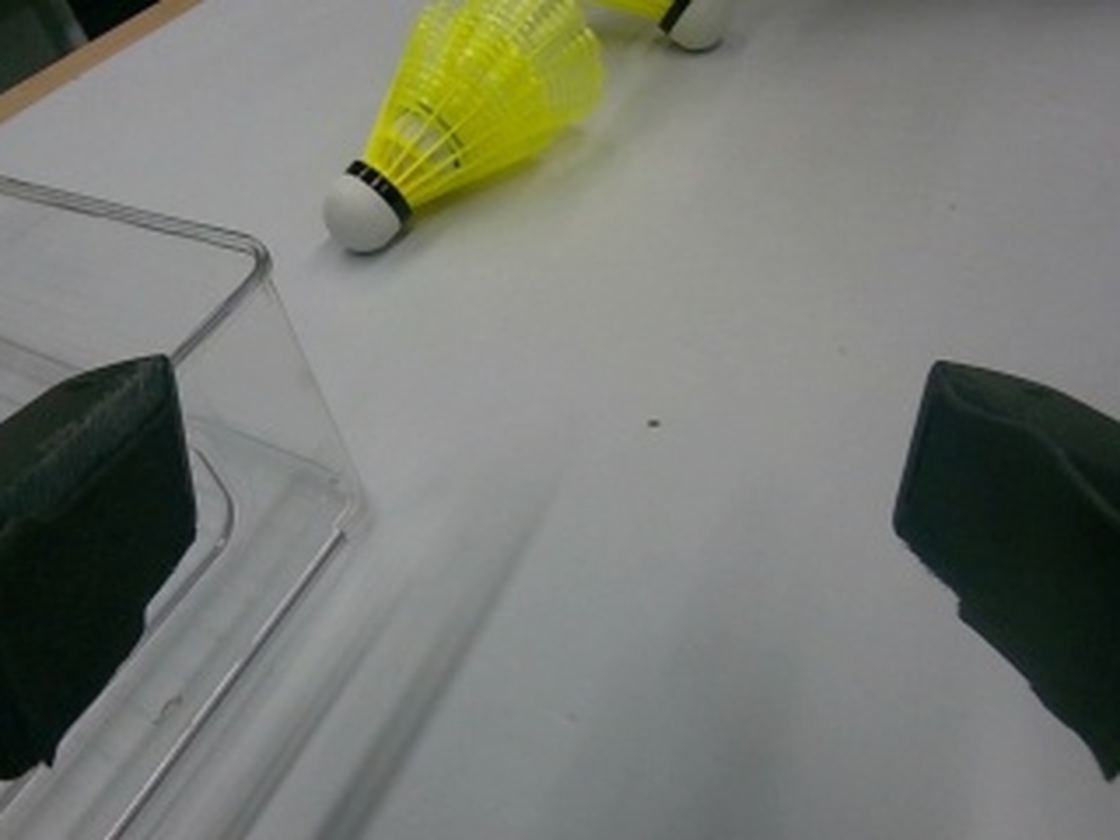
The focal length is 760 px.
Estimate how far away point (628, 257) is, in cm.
24.5
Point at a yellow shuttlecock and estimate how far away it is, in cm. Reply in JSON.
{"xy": [495, 82], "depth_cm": 25.5}
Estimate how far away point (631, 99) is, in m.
0.317
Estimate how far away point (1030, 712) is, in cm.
13.6
